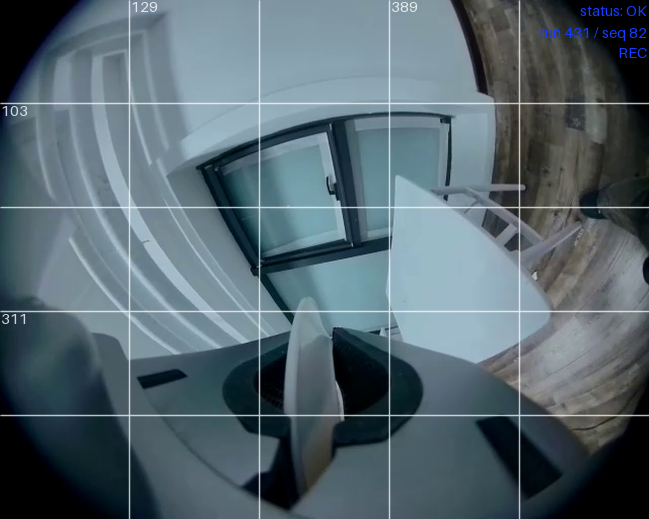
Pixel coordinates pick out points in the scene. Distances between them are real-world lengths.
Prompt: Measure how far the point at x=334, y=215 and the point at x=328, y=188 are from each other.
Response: approx. 20.7 cm

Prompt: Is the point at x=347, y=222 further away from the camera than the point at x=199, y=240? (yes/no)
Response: yes

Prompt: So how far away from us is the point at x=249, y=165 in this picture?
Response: approx. 81.6 cm

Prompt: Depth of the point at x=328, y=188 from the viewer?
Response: approx. 93.8 cm

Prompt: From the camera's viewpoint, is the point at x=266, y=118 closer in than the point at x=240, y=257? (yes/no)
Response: yes

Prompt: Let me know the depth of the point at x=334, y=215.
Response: approx. 107.7 cm

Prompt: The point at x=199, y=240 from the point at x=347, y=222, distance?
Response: approx. 95.1 cm

